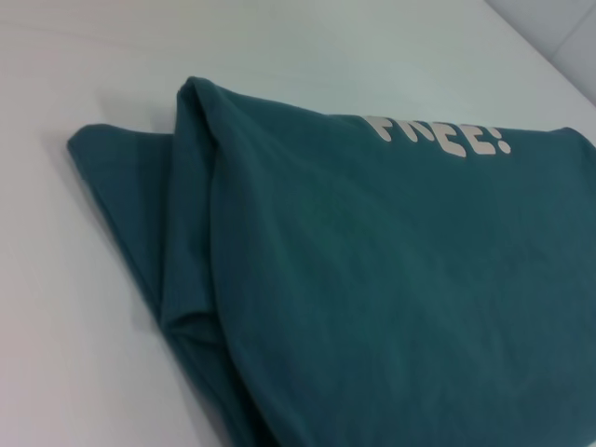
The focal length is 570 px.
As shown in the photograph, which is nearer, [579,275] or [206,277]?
[206,277]

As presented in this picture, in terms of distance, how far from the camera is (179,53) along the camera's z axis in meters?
0.383

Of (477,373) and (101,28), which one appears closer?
(477,373)

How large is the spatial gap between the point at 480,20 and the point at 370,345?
798 mm

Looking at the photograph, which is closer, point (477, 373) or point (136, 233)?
point (136, 233)

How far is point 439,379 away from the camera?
27.8 centimetres

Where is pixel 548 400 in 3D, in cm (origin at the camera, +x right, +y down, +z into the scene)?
(13.9, 9.4, 31.1)

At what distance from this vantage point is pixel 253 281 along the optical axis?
0.257 meters

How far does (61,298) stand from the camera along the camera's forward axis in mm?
219

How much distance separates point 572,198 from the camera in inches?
20.03

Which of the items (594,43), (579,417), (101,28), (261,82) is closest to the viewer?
(579,417)

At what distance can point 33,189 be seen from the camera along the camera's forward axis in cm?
24.8

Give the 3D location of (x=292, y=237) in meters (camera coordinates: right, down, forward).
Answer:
(0.001, 0.005, 0.298)

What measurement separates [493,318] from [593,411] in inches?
2.90

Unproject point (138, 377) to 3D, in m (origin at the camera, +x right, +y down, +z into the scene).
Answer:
(-0.057, 0.056, 0.212)

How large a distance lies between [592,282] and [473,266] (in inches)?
4.93

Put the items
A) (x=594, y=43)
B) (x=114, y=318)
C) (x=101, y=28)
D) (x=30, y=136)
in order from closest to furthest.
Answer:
(x=114, y=318)
(x=30, y=136)
(x=101, y=28)
(x=594, y=43)

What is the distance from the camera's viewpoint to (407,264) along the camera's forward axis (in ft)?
1.090

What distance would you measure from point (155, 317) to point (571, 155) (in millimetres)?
487

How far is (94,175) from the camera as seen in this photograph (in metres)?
0.262

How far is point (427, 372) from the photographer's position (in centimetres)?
27.8

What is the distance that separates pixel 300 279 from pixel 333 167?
115mm

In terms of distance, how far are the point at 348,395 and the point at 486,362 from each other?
0.336ft
